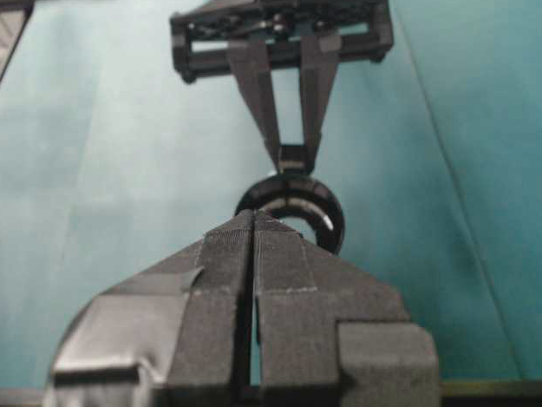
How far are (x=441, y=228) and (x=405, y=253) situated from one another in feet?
0.129

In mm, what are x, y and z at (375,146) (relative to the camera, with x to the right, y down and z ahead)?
(95, -52, 514)

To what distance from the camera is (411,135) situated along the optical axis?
0.518 meters

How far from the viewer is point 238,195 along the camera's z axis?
0.488 m

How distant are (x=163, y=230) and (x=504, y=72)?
0.369 metres

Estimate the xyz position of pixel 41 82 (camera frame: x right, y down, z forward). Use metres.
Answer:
(-0.250, -0.132, 0.613)

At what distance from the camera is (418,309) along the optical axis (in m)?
0.407

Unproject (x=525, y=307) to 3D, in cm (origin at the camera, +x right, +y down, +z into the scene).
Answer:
(18.2, 7.4, 40.2)

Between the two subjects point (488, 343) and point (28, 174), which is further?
point (28, 174)

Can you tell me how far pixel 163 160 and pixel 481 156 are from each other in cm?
28.6

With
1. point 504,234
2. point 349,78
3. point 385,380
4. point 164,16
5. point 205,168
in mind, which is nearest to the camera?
point 385,380

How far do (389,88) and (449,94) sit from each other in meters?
0.058

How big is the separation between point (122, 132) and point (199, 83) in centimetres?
9.7

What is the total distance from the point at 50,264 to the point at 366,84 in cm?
34.1

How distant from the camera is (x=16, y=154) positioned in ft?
1.784

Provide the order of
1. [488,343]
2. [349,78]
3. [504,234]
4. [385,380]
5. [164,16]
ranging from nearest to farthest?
[385,380] < [488,343] < [504,234] < [349,78] < [164,16]

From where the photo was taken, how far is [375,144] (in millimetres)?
515

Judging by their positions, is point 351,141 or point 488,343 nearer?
point 488,343

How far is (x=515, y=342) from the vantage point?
0.386 m

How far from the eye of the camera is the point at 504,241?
1.439ft

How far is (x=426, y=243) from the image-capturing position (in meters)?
0.443

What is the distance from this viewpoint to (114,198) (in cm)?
49.8

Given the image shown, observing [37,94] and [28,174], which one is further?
[37,94]
